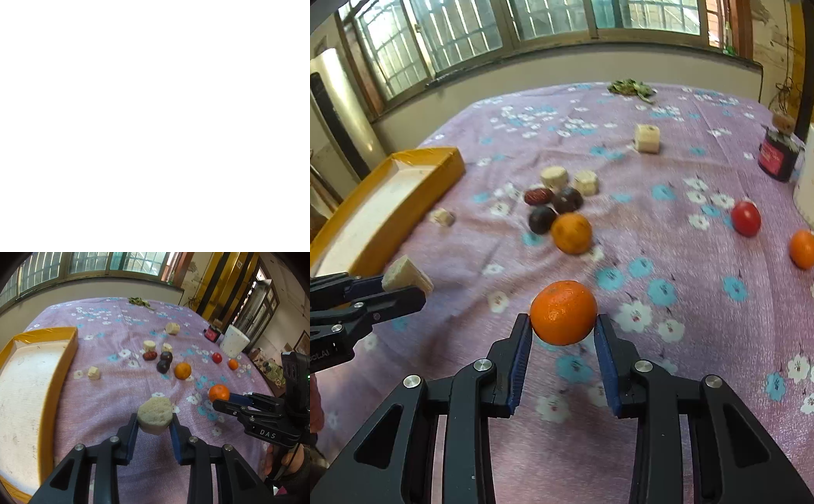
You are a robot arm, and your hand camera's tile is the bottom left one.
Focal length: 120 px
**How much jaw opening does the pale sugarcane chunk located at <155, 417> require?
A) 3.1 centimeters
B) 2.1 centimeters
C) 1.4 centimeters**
A)

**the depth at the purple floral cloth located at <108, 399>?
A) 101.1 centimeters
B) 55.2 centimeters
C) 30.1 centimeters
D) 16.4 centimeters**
D)

